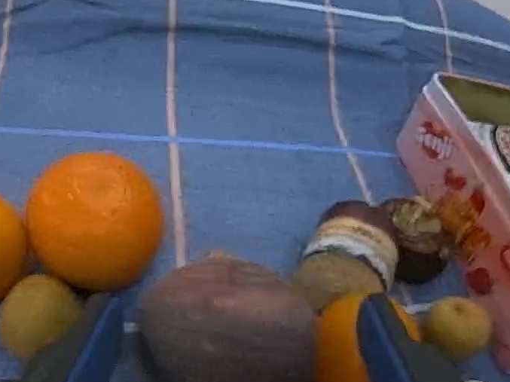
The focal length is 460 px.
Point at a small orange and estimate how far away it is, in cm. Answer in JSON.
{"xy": [93, 212], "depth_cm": 13.5}
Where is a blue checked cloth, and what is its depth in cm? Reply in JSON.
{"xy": [243, 69], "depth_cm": 24.2}
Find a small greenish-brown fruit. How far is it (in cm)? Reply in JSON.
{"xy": [43, 307], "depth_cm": 11.9}
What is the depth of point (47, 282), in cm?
12.6
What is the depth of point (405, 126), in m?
0.239
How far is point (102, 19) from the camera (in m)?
0.226
